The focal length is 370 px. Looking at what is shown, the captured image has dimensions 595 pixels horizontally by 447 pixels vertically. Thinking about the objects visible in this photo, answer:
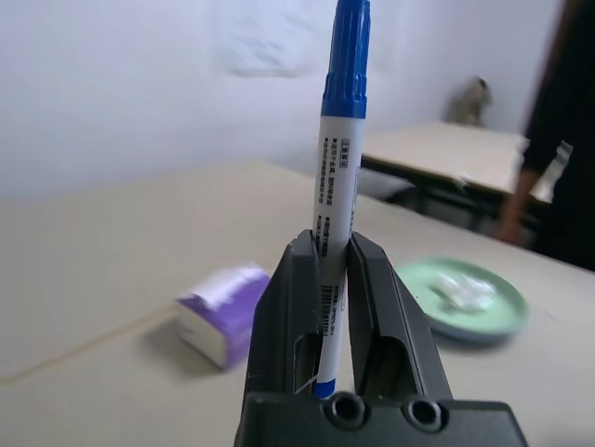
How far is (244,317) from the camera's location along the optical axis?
43.1cm

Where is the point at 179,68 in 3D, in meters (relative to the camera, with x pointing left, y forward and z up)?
(0.353, 1.096, 0.472)

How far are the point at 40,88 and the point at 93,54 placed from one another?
0.505 feet

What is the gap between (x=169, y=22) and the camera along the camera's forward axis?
1032mm

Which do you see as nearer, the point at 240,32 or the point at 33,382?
the point at 33,382

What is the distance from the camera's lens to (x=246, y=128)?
1346mm

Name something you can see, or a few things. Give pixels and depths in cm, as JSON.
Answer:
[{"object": "blue cap", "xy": [346, 70], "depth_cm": 10.6}]

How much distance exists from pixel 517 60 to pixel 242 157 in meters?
2.323

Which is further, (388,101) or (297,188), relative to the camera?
(388,101)

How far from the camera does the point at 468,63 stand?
99.55 inches

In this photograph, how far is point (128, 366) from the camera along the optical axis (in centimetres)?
42.4

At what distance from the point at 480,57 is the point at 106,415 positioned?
3.049m

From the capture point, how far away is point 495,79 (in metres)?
2.631

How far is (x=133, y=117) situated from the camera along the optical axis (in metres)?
1.044

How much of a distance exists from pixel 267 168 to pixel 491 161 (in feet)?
3.014

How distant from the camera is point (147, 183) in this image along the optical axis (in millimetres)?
974

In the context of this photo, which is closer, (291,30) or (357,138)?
(357,138)

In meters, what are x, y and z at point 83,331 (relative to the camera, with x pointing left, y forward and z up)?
(0.276, 0.468, -0.136)
